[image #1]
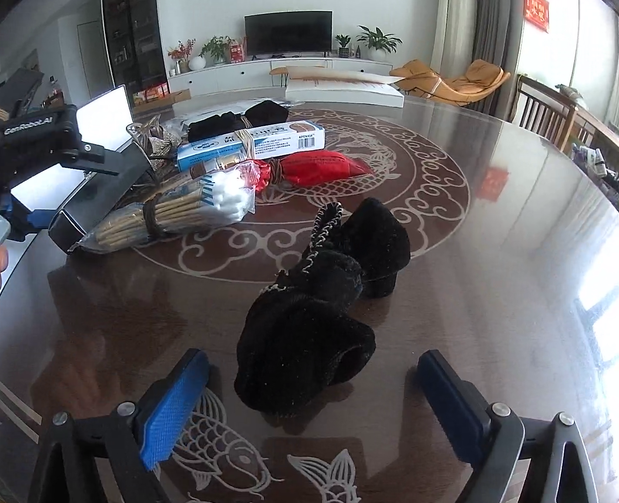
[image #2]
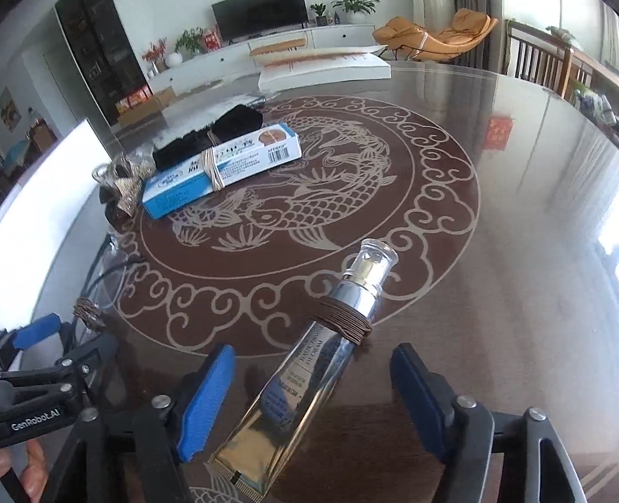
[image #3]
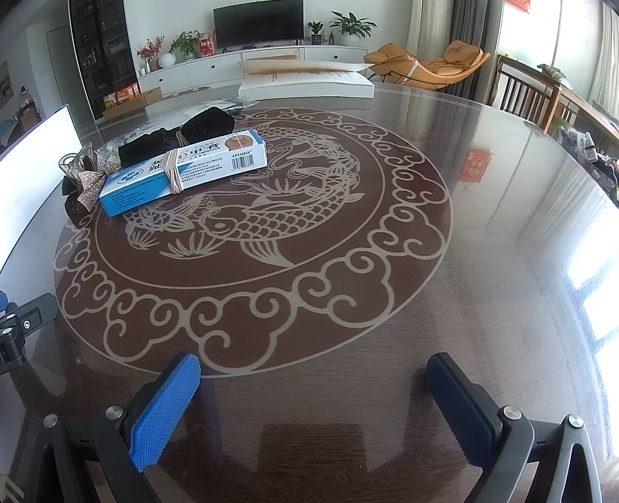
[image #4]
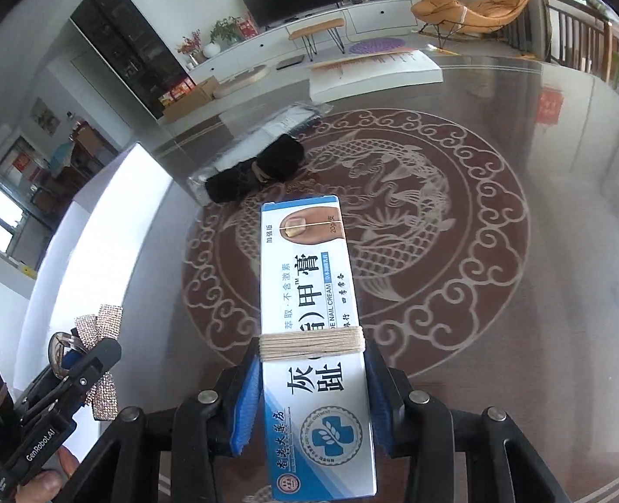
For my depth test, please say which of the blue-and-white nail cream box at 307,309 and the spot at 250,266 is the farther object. spot at 250,266
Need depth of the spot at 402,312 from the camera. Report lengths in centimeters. 17.6
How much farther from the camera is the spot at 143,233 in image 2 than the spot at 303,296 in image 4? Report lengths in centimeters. 10.1
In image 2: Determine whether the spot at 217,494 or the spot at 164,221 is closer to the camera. spot at 217,494
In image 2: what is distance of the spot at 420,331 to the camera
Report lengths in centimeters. 12.4
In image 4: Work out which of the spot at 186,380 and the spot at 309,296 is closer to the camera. spot at 309,296
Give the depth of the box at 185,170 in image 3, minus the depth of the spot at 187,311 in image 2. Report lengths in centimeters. 3.2
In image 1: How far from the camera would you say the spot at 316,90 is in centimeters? 40.2
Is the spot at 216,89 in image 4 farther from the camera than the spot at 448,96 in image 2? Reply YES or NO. YES
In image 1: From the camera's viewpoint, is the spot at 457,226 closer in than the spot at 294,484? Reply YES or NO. NO
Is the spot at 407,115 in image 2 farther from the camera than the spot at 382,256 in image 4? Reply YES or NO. YES
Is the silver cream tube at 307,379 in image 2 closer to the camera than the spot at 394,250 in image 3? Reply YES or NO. YES
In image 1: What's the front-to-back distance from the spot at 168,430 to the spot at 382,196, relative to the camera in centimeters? 14.2
